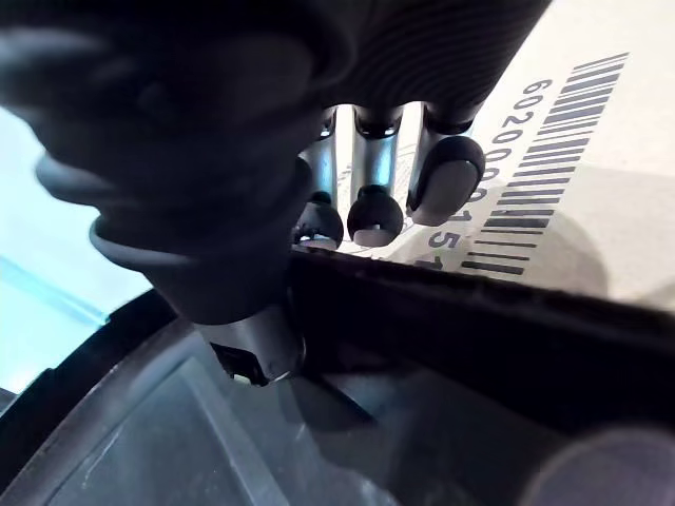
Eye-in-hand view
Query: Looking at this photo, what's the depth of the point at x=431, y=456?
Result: Around 2.9 in.
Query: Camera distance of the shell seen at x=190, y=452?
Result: Looks like 4.3 in.
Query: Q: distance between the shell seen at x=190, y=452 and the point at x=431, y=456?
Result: Looks like 3.3 in.
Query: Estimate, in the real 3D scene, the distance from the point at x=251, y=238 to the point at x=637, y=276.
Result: That's roughly 3.4 in.
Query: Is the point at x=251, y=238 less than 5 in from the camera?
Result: yes
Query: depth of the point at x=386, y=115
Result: It's 3.7 in away.
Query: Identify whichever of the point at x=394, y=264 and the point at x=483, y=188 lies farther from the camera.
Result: The point at x=483, y=188 lies farther out.
